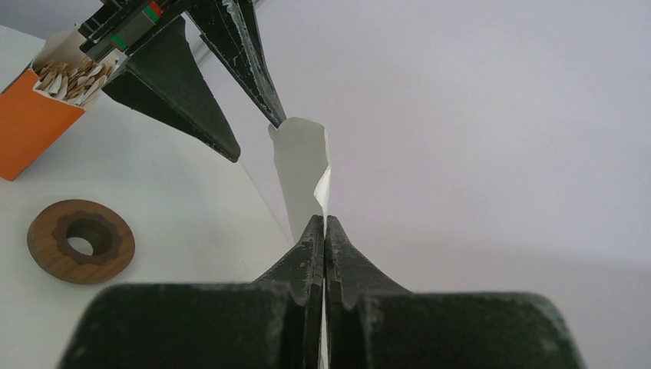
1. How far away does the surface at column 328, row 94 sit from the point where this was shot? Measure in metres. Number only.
0.700
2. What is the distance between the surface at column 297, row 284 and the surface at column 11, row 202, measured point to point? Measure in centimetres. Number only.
41.7
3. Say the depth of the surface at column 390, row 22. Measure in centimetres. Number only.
64.9
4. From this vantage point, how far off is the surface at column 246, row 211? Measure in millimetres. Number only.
678
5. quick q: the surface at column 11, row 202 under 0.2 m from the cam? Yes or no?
No
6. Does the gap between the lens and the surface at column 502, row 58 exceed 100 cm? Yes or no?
No
